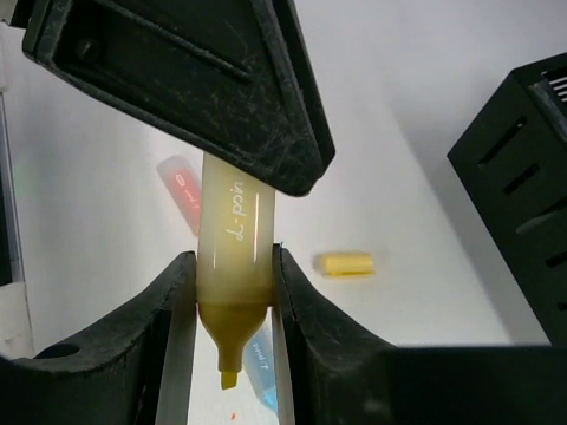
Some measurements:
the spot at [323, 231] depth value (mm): 411
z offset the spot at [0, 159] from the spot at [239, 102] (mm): 297
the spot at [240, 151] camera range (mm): 131
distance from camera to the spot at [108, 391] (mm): 52
